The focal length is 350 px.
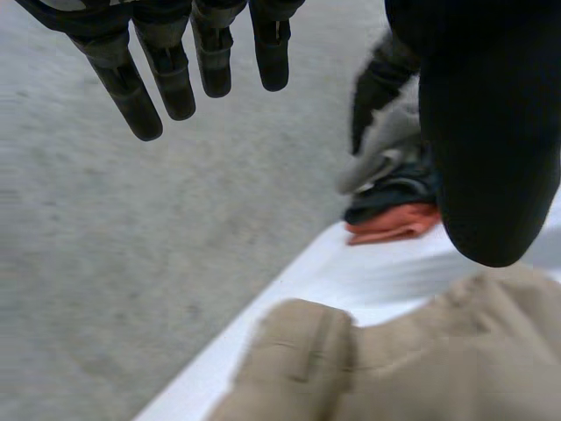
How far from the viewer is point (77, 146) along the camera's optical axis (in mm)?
638

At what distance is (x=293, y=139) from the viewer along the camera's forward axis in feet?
3.235

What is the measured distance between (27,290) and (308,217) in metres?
0.634

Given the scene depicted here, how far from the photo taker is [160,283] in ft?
2.164

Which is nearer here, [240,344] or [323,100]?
[240,344]

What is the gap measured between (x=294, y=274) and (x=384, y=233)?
24.8cm

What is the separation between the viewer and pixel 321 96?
3.668ft

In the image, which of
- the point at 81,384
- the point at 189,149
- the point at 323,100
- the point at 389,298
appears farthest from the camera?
the point at 323,100

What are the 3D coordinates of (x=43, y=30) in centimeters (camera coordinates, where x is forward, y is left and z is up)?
(66.0, 46.0, 35.5)

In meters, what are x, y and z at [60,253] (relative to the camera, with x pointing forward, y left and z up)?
(0.575, 0.373, -0.068)

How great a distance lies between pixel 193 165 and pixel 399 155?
0.449 metres

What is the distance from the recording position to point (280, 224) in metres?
0.874

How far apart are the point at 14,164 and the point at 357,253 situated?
60.5 cm

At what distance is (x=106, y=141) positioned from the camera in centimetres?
67.2

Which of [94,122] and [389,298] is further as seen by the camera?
[94,122]

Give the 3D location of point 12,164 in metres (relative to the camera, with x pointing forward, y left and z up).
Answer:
(0.570, 0.449, 0.082)

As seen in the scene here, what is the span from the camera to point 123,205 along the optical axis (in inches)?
25.91

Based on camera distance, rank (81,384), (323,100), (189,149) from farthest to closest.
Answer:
1. (323,100)
2. (189,149)
3. (81,384)

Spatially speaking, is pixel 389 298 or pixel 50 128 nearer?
pixel 389 298

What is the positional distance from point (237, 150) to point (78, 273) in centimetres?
44.5

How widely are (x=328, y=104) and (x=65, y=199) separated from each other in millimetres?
822

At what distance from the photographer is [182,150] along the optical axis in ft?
2.517

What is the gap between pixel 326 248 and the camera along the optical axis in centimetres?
77.6
